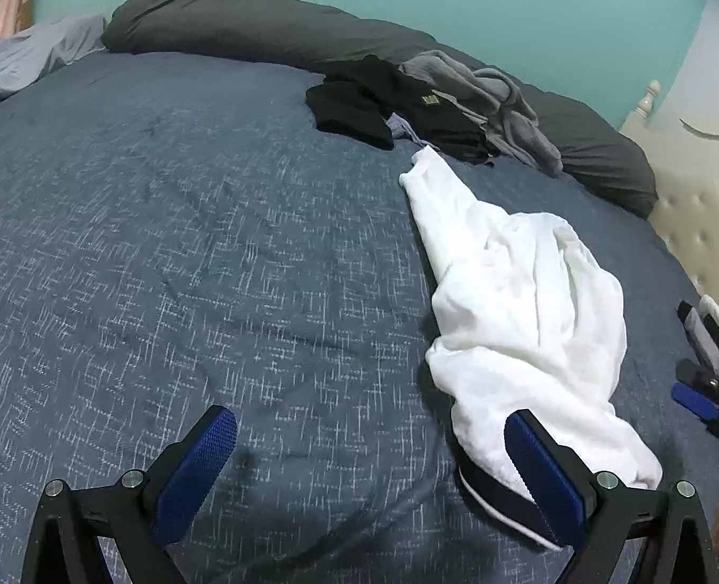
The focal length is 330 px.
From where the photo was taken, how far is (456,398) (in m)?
0.172

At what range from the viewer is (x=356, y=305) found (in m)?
0.225

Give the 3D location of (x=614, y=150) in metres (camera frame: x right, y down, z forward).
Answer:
(0.783, -0.457, 0.716)

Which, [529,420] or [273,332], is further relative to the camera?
[273,332]

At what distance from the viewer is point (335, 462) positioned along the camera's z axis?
156 millimetres

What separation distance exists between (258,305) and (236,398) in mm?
62

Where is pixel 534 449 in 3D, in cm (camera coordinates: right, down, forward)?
(5.1, 4.5, 7.7)

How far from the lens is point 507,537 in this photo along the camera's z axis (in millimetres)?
142

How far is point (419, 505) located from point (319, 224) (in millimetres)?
220

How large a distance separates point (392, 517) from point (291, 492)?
0.181 feet

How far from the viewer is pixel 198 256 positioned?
0.206m

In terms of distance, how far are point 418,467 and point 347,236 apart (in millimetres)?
184

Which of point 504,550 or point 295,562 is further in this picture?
point 504,550

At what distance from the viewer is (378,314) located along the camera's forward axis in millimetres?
227

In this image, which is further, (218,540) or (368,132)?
(368,132)

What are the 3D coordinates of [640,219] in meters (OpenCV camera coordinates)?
(0.943, -0.264, 0.785)

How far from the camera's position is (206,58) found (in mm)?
563

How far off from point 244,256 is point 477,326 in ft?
0.535

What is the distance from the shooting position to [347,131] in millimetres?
415

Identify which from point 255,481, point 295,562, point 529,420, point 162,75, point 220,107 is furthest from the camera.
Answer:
point 162,75

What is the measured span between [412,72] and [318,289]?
0.605m

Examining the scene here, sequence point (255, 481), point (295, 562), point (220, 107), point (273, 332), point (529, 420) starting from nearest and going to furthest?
1. point (529, 420)
2. point (295, 562)
3. point (255, 481)
4. point (273, 332)
5. point (220, 107)

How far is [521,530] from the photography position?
0.137 metres
